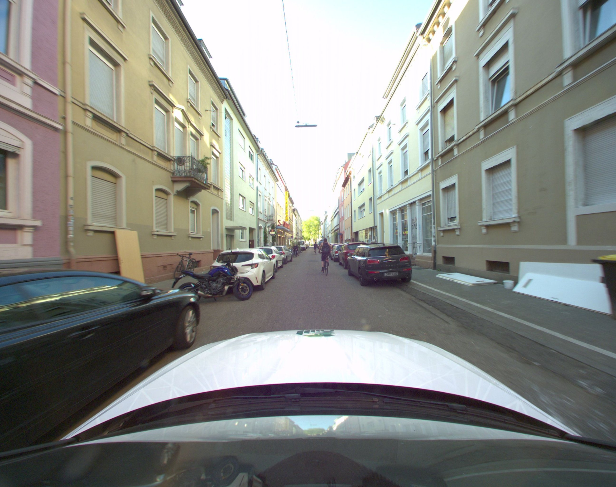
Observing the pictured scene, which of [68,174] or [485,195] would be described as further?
[485,195]

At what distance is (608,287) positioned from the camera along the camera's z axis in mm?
3891

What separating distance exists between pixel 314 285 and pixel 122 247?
246 inches

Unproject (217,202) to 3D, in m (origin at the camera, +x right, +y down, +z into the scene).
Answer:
(-6.19, -2.58, 15.11)

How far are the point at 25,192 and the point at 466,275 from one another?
12384 mm

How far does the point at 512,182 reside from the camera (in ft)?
21.6

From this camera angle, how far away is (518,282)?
5.97 m

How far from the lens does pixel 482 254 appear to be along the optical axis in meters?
7.70

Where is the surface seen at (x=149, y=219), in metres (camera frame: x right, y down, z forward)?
(-6.15, -0.86, 8.70)

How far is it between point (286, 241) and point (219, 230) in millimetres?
38620

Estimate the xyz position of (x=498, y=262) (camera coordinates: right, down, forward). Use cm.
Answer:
(585, 63, 726)

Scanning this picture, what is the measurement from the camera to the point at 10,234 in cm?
472

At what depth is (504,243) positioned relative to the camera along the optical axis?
22.7ft

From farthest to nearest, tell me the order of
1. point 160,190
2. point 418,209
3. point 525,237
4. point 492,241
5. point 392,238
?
point 392,238, point 418,209, point 160,190, point 492,241, point 525,237

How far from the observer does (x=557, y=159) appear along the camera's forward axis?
5.39 metres

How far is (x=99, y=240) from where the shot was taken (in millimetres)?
6655

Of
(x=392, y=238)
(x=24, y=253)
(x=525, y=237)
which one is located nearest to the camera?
(x=24, y=253)

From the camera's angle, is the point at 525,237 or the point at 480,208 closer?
the point at 525,237

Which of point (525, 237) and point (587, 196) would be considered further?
point (525, 237)

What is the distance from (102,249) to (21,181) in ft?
7.67

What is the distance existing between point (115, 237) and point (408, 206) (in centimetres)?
1388

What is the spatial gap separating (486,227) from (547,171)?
7.71ft

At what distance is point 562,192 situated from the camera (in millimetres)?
5296
